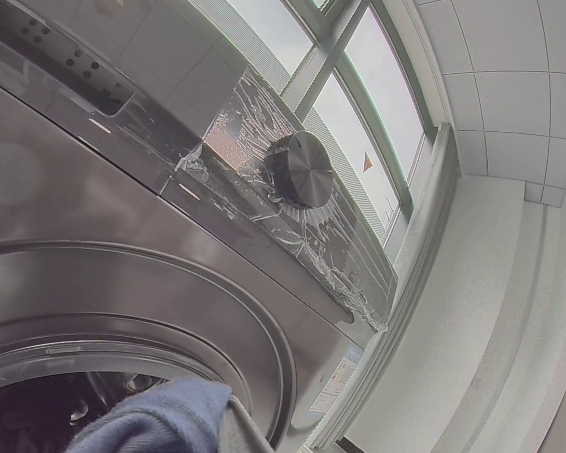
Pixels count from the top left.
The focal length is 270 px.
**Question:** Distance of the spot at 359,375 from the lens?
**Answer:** 177 centimetres

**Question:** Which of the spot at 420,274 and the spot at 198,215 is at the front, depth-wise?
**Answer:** The spot at 198,215

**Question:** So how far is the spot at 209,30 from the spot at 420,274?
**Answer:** 242 centimetres

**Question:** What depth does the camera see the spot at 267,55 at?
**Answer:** 119 centimetres

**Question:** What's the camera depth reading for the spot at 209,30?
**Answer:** 16 centimetres

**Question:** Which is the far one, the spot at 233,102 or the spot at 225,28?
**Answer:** The spot at 225,28

